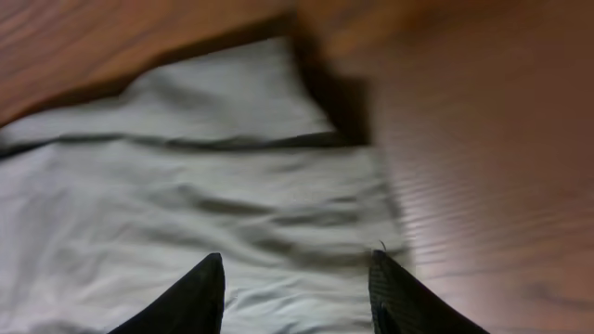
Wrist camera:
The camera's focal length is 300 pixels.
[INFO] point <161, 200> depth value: 0.209 meters
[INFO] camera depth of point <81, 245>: 0.248 meters
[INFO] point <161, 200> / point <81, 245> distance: 0.101 meters
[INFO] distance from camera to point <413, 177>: 0.169 meters
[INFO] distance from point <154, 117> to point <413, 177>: 0.155 meters
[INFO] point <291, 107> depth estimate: 0.162 meters
